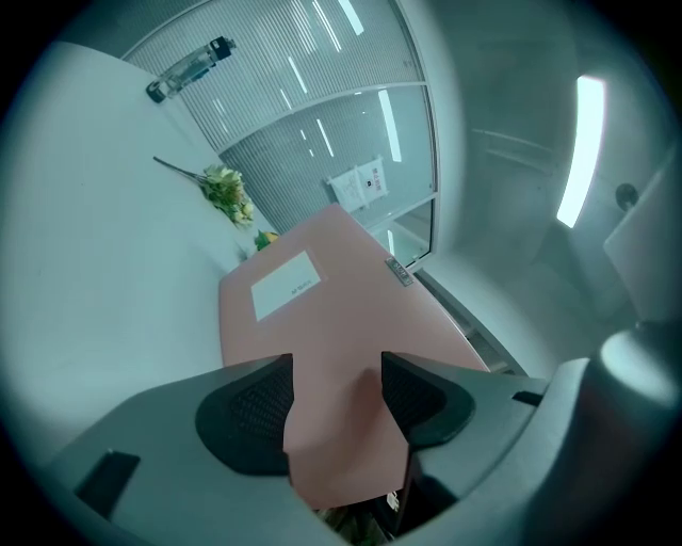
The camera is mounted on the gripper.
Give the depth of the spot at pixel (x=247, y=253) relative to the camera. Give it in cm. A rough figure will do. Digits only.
41
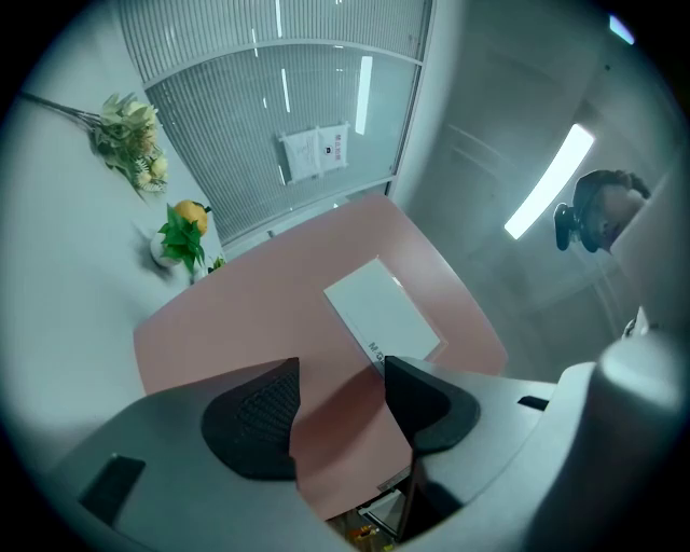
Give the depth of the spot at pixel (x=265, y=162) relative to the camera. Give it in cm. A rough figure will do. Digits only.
82
